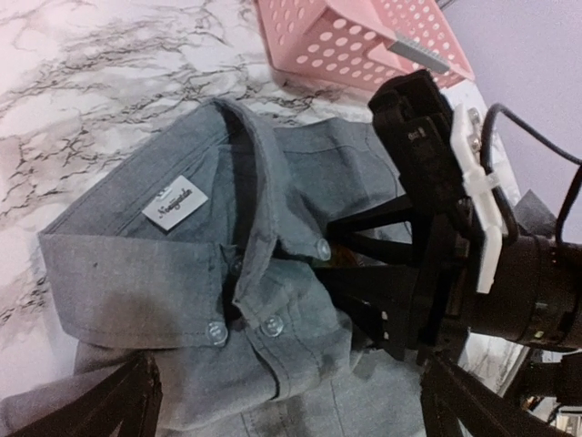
Report the 3D vector pointing from the gripper's fingertips to the garment button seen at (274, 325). Axes: x right, y down, z forward. Units: centimetres.
Answer: (-0.7, 0.2, 5.4)
